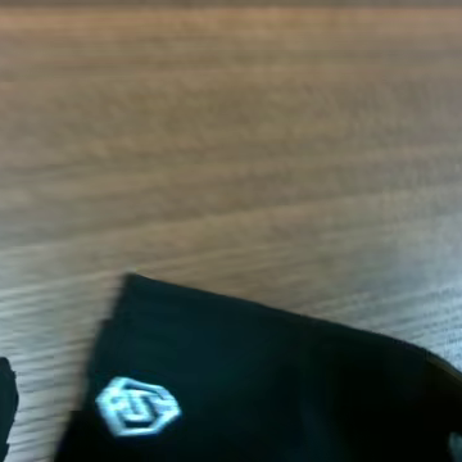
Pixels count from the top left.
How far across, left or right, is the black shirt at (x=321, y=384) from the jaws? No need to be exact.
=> right: 0.04 m
